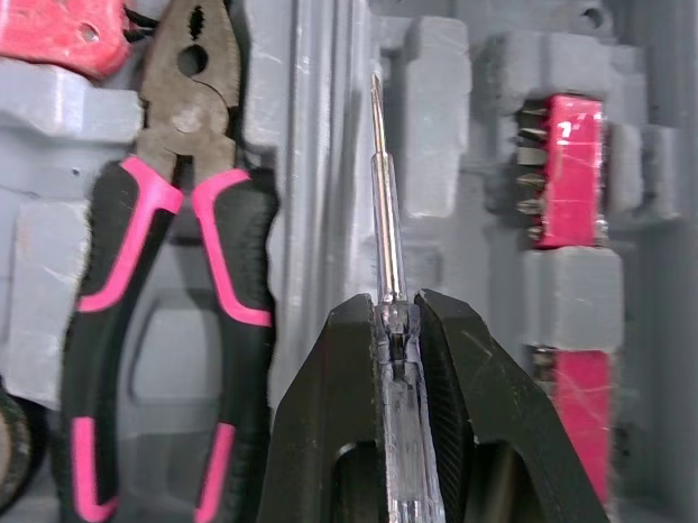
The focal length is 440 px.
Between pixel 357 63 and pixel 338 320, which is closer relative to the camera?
pixel 338 320

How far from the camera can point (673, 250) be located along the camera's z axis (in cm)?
13.4

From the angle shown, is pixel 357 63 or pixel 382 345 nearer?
pixel 382 345

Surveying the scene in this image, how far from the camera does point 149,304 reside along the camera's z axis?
0.121 m

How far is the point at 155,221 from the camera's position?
0.386 ft

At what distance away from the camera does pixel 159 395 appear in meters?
0.119

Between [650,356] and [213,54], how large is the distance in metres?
0.163

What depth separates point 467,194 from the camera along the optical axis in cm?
13.6

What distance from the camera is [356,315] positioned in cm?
8.5

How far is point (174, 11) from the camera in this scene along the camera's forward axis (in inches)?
4.94

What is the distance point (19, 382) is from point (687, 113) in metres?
0.210

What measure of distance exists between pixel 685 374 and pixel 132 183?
0.170 metres

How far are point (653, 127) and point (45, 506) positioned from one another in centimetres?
20.9

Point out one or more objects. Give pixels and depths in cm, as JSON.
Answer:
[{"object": "tape roll", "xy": [8, 470], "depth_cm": 11.4}, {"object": "screwdriver", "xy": [382, 219], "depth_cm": 10.5}, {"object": "red bit holder", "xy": [566, 149], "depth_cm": 12.9}]

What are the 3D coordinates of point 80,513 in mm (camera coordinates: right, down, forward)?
(-69, 65, 112)

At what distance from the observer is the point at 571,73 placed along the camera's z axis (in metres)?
0.132

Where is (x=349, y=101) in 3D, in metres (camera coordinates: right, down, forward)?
(0.000, -0.046, 0.128)
